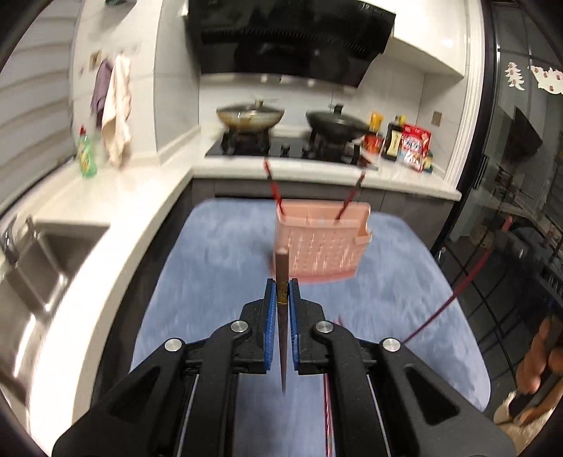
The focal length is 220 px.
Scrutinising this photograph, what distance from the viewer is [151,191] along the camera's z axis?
549 millimetres

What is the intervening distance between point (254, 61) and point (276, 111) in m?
0.36

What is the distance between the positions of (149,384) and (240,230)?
0.51m

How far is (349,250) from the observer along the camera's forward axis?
394 millimetres

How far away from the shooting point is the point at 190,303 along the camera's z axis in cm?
35.0

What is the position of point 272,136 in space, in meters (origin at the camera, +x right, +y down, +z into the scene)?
(-0.056, -0.530, 1.166)

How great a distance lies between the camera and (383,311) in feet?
1.24

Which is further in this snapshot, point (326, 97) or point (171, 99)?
point (326, 97)

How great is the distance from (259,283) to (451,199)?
1.09 metres

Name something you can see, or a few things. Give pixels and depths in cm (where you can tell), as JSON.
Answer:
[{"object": "brown chopstick", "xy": [282, 271]}, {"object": "pink basket", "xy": [317, 246], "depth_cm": 37.6}]

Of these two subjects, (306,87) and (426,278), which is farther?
(306,87)

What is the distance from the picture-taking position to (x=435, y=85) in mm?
904

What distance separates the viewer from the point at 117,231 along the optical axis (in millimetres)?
392

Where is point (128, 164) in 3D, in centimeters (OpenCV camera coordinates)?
(-60.8, -25.2, 67.4)

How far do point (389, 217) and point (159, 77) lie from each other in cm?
97.2

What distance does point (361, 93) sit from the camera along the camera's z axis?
3.575 ft

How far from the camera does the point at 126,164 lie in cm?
67.2

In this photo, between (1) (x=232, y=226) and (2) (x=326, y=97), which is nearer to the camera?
(1) (x=232, y=226)
